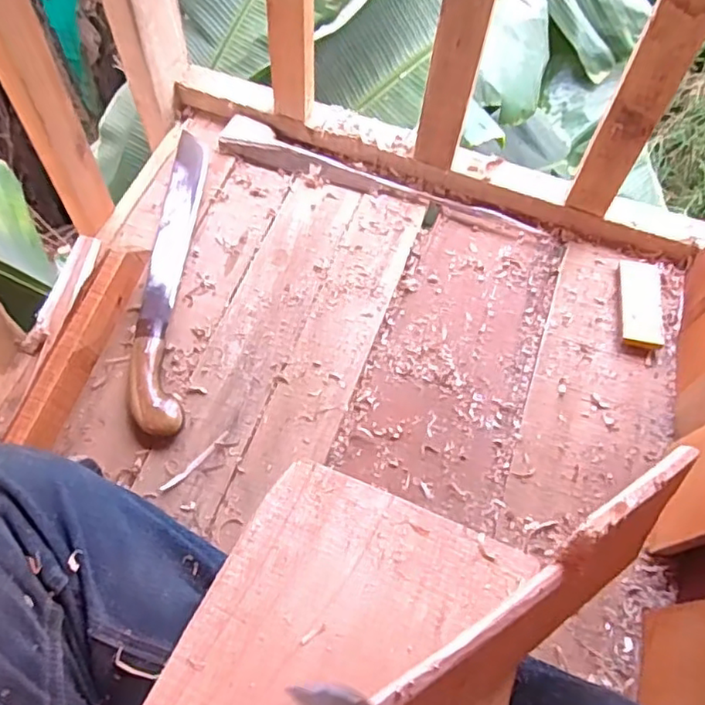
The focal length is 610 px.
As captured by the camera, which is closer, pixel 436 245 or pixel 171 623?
pixel 171 623

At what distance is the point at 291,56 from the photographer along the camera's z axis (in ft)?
2.407

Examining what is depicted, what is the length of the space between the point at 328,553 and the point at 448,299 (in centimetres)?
39.6

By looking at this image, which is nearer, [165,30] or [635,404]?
[635,404]

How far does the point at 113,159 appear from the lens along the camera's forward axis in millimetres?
1681

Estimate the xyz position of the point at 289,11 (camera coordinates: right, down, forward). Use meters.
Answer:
(-0.071, -0.383, 0.685)

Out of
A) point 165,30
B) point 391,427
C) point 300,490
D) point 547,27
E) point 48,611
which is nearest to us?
point 48,611

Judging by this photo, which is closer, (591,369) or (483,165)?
(591,369)

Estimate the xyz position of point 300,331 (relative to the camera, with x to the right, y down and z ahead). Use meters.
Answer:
(-0.061, -0.025, 0.713)

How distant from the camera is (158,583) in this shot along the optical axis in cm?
40.2

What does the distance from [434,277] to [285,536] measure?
420 mm

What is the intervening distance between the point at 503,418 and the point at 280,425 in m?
0.244

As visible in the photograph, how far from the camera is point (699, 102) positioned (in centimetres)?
224.3

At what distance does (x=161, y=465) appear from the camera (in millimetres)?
630

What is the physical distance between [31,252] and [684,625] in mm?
1221

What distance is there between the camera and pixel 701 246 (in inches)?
29.61

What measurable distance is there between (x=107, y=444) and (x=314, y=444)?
8.52 inches

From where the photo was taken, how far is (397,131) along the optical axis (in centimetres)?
80.9

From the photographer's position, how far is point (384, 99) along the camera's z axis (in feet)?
4.880

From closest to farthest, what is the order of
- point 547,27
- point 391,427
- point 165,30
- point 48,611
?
1. point 48,611
2. point 391,427
3. point 165,30
4. point 547,27

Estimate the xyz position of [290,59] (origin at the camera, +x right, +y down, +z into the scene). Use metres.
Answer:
(-0.075, -0.354, 0.738)

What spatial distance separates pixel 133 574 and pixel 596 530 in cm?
28.4

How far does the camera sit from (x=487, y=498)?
0.628 m
